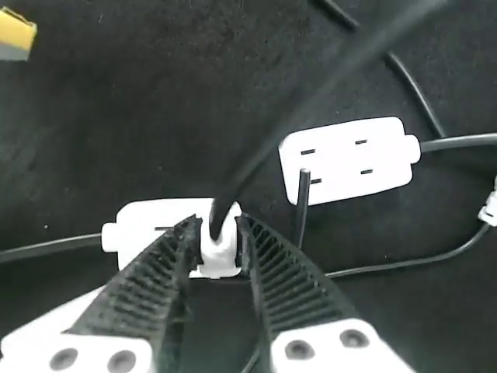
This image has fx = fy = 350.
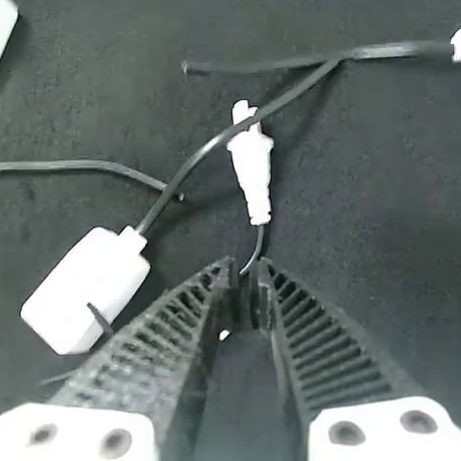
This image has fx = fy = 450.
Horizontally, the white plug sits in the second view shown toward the left.
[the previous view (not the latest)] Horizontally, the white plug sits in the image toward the right.
